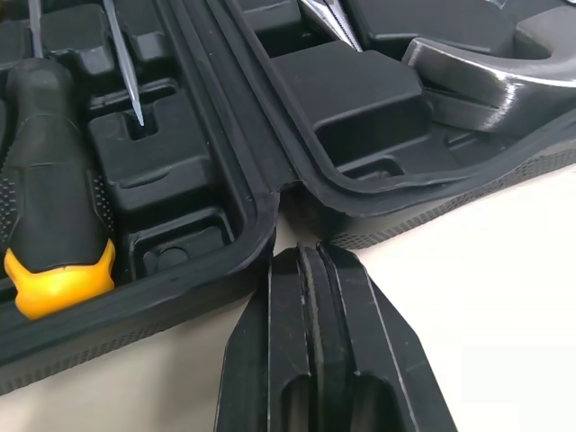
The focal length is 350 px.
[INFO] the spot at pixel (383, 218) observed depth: 0.084 metres.
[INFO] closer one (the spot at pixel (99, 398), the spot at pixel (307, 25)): The spot at pixel (99, 398).
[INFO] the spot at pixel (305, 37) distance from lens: 0.139 metres.
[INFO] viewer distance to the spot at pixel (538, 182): 0.122 metres.
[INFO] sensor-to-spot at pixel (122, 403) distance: 0.091 metres.
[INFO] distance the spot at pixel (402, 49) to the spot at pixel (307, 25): 0.040 metres.
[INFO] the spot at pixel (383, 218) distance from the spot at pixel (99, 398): 0.087 metres.
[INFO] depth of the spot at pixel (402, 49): 0.123 metres.
